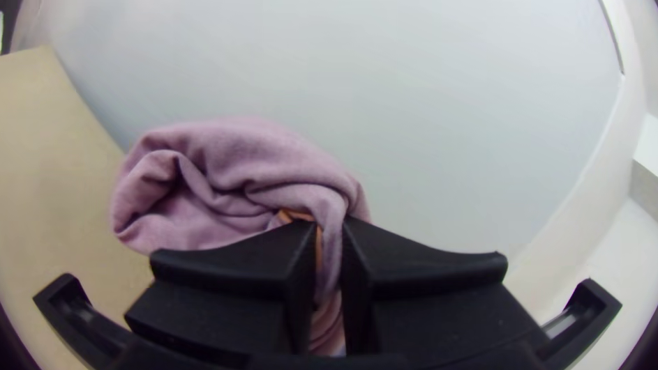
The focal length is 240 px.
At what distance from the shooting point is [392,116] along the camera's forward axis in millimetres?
360

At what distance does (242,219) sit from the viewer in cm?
9.8

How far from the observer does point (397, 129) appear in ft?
1.214

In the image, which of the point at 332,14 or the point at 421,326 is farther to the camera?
the point at 332,14

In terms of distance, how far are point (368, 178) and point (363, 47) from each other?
0.709 ft

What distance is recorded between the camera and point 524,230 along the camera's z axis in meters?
0.503

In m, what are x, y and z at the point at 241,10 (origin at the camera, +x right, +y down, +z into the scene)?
(-0.137, -0.263, 0.276)

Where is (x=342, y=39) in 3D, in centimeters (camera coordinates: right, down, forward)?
(2.0, -21.2, 30.3)

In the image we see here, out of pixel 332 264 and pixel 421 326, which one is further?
pixel 332 264

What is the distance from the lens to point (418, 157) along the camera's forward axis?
15.51 inches

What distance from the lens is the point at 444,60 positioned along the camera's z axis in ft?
1.022

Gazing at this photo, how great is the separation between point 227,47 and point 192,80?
0.279 feet

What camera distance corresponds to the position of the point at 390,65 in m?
0.321

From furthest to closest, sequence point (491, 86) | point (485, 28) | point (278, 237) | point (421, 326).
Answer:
point (491, 86) > point (485, 28) > point (278, 237) > point (421, 326)

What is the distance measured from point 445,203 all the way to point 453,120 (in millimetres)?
168

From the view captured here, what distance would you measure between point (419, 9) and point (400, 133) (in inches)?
8.17

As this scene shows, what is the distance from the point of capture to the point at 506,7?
0.246 meters

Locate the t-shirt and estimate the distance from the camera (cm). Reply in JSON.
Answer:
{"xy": [239, 154], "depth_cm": 8.8}
